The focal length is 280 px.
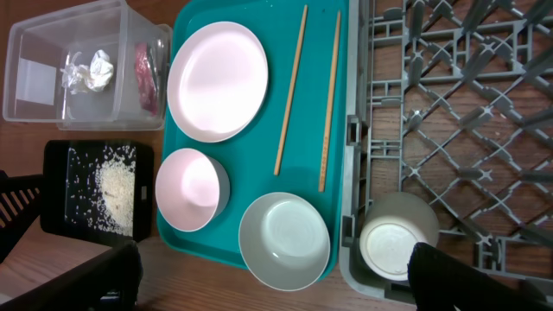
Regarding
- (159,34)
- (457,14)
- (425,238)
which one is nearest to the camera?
(425,238)

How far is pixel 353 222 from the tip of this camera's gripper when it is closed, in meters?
0.186

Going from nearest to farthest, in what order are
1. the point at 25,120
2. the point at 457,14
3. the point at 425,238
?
the point at 425,238 < the point at 457,14 < the point at 25,120

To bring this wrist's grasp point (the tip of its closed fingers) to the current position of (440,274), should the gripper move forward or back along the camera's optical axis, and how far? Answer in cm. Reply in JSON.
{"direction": "back", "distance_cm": 1.7}

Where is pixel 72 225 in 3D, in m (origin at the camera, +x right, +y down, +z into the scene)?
(-0.426, 0.150, 0.585)

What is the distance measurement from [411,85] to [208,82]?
0.296 meters

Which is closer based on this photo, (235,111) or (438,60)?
(438,60)

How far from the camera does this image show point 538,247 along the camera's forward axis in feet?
0.905

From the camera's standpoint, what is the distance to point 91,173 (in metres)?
0.565

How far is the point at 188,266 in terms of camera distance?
459mm

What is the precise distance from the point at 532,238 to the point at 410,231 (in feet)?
0.474

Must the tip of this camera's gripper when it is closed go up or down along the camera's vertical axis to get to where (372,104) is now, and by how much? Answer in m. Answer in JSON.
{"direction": "up", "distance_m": 0.094}

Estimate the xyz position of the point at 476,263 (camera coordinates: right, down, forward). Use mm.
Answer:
(212, 114, 290)

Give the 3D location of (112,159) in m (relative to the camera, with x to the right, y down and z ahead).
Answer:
(-0.313, 0.010, 0.541)

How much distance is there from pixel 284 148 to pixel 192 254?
22.2cm

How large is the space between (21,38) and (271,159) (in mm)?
544

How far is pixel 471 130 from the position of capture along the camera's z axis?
296 millimetres

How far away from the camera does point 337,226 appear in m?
0.338

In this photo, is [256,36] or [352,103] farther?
[256,36]

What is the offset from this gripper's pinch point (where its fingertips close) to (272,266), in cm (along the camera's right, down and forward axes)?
(-0.2, 11.5, 27.8)

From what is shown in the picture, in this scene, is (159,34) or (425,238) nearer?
(425,238)

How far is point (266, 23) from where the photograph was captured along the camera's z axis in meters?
0.417

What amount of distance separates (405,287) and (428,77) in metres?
0.229

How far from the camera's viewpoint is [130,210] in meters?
0.511

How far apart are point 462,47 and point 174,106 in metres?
0.404

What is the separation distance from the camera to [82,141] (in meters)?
0.558

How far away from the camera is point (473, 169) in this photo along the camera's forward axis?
0.288 meters
